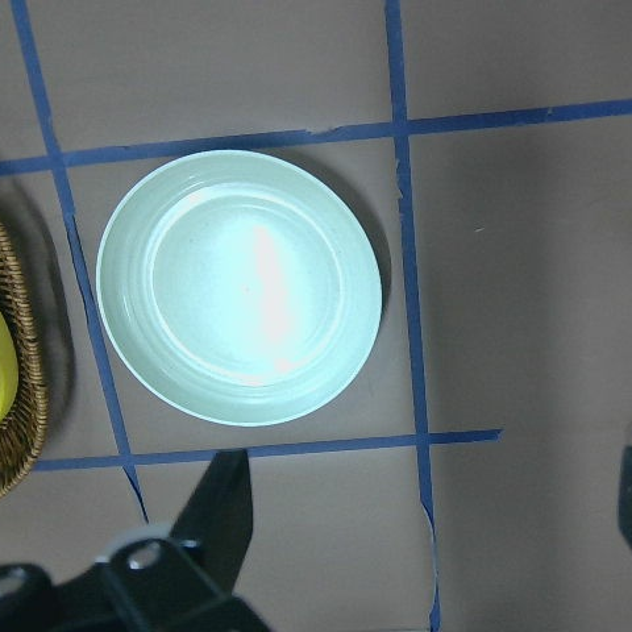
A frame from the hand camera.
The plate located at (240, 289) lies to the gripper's left.
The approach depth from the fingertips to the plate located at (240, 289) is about 29 cm.
